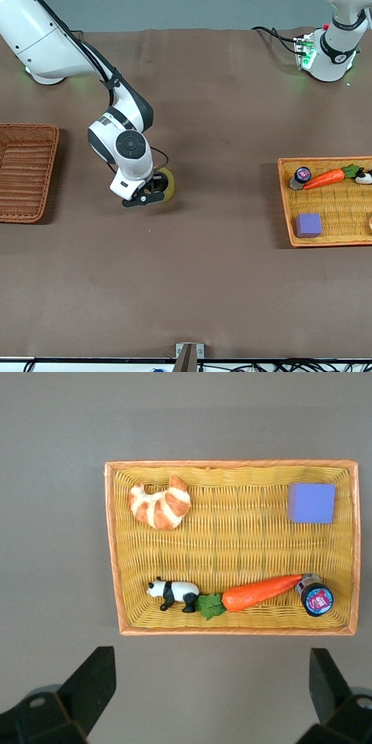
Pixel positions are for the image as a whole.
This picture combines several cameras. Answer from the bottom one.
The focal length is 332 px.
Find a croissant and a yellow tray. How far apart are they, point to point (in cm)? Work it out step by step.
Croissant: pixel (160, 504), depth ≈ 53.2 cm
Yellow tray: pixel (230, 464), depth ≈ 51.3 cm
Difference in the image plane ≈ 12.7 cm
Depth difference = 53.2 - 51.3 = 1.9 cm
Distance = √(difference in the image plane² + depth difference²) = √(12.7² + 1.9²) = 12.8 cm
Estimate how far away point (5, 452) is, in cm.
57.0
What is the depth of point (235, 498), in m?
0.575
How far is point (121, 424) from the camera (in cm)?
56.3
